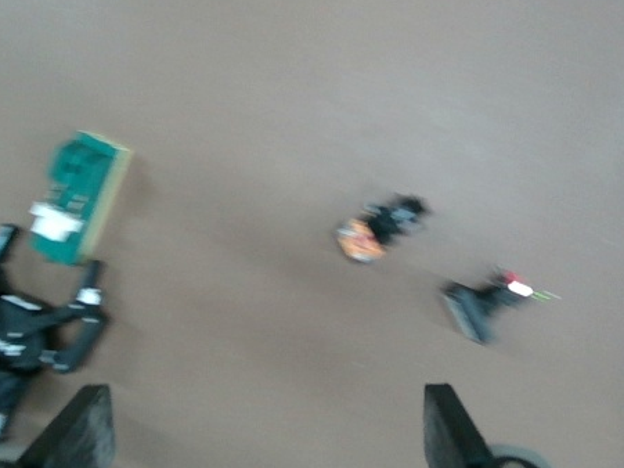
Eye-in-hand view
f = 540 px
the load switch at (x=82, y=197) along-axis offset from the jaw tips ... 32.6 centimetres
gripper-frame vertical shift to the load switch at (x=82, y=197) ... up by 3.2 centimetres
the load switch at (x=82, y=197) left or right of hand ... left
